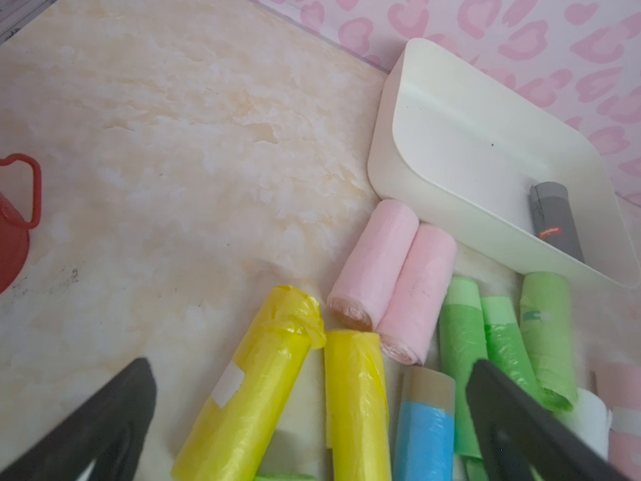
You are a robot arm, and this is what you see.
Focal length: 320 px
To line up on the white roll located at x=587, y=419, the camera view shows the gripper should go down.
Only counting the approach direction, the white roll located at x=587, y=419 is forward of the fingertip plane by 122 mm.
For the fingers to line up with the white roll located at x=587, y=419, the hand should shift 267 mm to the right.
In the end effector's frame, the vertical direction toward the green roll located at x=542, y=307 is down.
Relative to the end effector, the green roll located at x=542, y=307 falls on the right.
